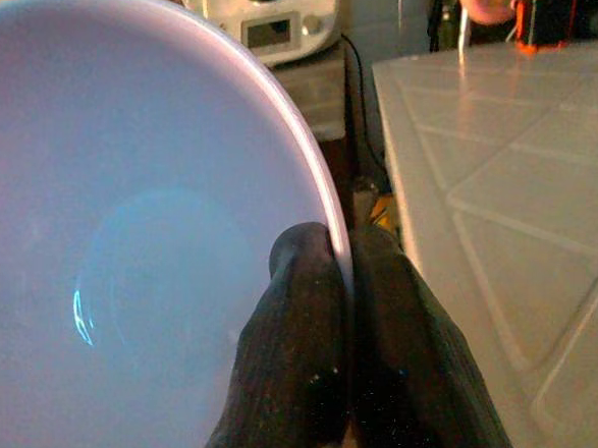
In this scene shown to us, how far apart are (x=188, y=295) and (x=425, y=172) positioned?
0.852ft

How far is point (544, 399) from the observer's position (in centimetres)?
15.8

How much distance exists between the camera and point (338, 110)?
543 millimetres

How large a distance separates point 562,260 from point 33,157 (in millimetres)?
246

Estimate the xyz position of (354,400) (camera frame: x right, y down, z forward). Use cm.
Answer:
(1.0, 3.1, 7.2)

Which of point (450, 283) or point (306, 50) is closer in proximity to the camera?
point (450, 283)

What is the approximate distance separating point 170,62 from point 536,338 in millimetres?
181

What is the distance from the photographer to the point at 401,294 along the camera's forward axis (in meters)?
0.069

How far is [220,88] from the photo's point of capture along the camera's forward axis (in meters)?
0.103

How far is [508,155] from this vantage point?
34.0 centimetres

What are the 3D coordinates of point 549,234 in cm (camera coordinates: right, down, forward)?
(14.5, 0.6, 24.1)

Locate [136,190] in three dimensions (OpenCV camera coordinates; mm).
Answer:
(-54, -11, 136)

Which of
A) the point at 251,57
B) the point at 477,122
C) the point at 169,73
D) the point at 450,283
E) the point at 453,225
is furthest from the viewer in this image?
the point at 477,122

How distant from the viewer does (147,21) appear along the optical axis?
9.4cm

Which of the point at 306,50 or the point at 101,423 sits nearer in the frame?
the point at 101,423

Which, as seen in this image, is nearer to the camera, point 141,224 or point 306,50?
point 141,224

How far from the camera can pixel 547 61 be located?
560mm

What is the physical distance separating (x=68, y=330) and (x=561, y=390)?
18.3cm

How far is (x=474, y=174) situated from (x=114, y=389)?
28.6 cm

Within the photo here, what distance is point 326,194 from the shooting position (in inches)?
3.17

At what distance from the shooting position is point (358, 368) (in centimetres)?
7.0

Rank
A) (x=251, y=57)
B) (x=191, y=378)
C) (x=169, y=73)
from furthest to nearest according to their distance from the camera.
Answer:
(x=191, y=378) → (x=169, y=73) → (x=251, y=57)

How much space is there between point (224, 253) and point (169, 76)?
5.3 cm
